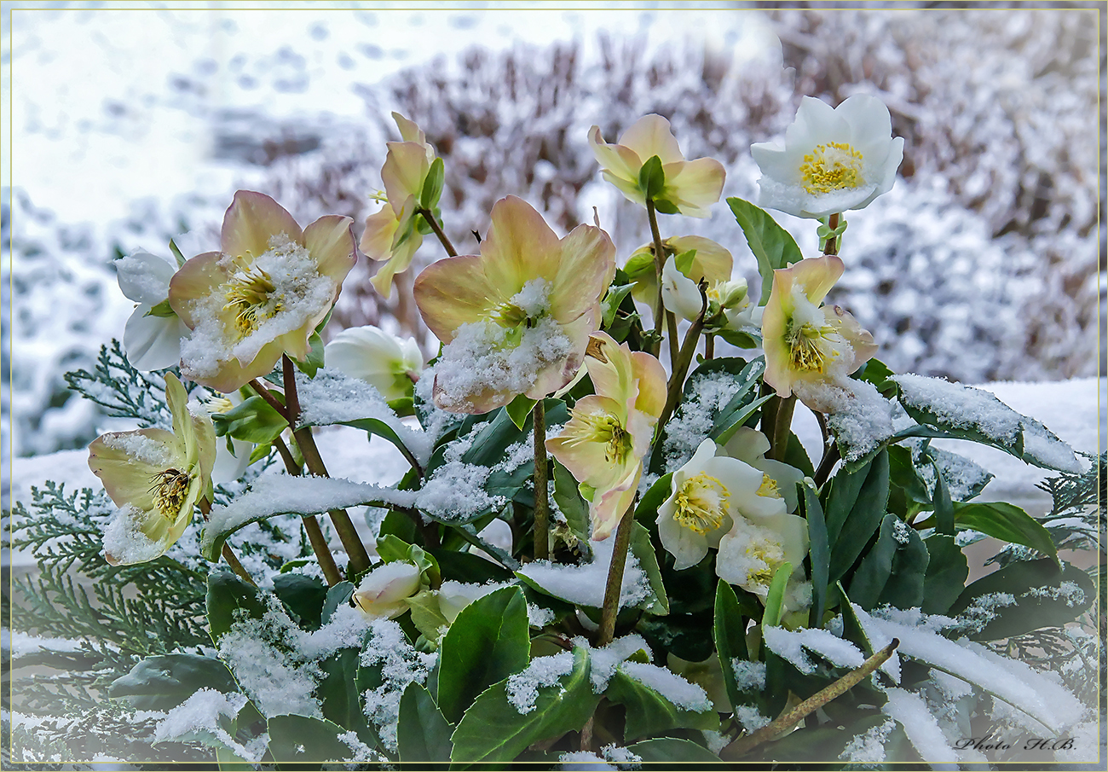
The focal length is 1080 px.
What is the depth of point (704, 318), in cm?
45.2
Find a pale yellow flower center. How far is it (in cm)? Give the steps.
Position in the image: (251, 296)
Opposite edges: (245, 258), (255, 329)
Size in the image = √((255 - 245)² + (329 - 258)²) = 72 px
Actual size ≈ 2.7 cm
Distance = focal length · actual size / size in the image = 1080 · 2.7 / 72 = 40.5 cm
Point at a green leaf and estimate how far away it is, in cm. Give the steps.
Position in the image: (1029, 597)
Opposite edges: (948, 613), (1095, 584)
Size in the image = √((1095 - 948)² + (613 - 584)²) = 150 px
Actual size ≈ 5.9 cm
Distance = focal length · actual size / size in the image = 1080 · 5.9 / 150 = 42.5 cm
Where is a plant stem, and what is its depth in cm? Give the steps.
Position in the image: (321, 472)
Opposite edges: (281, 356), (359, 571)
Size in the image = √((359 - 281)² + (571 - 356)²) = 229 px
Actual size ≈ 9.3 cm
Distance = focal length · actual size / size in the image = 1080 · 9.3 / 229 = 43.9 cm
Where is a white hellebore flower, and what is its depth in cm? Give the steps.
Position in the image: (830, 159)
Opposite edges: (760, 191), (891, 130)
Size in the image = √((891 - 760)² + (191 - 130)²) = 145 px
Actual size ≈ 5.9 cm
Distance = focal length · actual size / size in the image = 1080 · 5.9 / 145 = 43.9 cm
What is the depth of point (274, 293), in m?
0.402
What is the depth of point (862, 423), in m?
0.396
